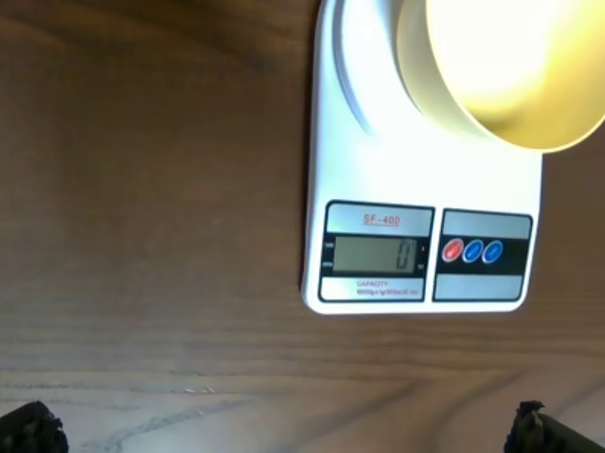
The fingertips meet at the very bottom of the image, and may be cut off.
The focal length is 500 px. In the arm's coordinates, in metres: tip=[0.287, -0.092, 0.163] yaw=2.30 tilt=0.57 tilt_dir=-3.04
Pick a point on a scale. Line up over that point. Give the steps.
Scale: at (424, 193)
Where the gripper would land: (172, 326)
Error right in the picture: about 0.135 m
Error up in the picture: about 0.073 m
Picture right, in the arm's axes = (cos(yaw), sin(yaw)) = (cos(2.30), sin(2.30)) = (-0.666, 0.746)
Picture up, in the arm's axes = (-sin(yaw), cos(yaw)) = (-0.746, -0.666)
Move = error right * picture right + error up * picture up = 0.135 * (-0.666, 0.746) + 0.073 * (-0.746, -0.666) = (-0.144, 0.052) m
New position = tip + move = (0.287, -0.092) + (-0.144, 0.052) = (0.143, -0.040) m
Distance to move = sqrt((-0.144)^2 + 0.052^2) = 0.153 m
Lined up before the move (within 0.02 m)? 0.153 >= 0.02, so no
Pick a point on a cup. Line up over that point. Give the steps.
Cup: at (516, 57)
Where the gripper would land: (172, 326)
Error right in the picture: about 0.178 m
Error up in the picture: about 0.148 m
Picture right, in the arm's axes = (cos(yaw), sin(yaw)) = (cos(2.30), sin(2.30)) = (-0.666, 0.746)
Picture up, in the arm's axes = (-sin(yaw), cos(yaw)) = (-0.746, -0.666)
Move = error right * picture right + error up * picture up = 0.178 * (-0.666, 0.746) + 0.148 * (-0.746, -0.666) = (-0.229, 0.034) m
New position = tip + move = (0.287, -0.092) + (-0.229, 0.034) = (0.058, -0.058) m
Distance to move = sqrt((-0.229)^2 + 0.034^2) = 0.232 m
Lined up before the move (within 0.02 m)? 0.232 >= 0.02, so no
